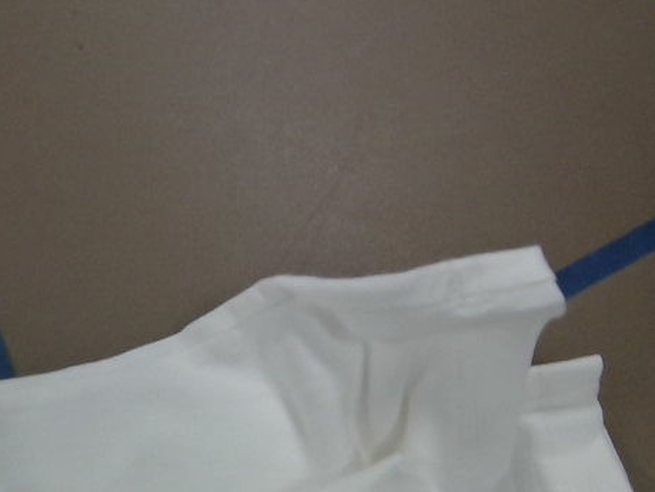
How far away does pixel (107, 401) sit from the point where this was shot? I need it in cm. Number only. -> 20.1
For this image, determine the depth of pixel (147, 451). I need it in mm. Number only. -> 194
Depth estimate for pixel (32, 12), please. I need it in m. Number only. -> 0.289
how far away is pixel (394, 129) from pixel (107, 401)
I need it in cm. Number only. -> 14.4
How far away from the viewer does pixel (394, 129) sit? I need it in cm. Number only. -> 25.7
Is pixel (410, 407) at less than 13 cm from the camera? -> no
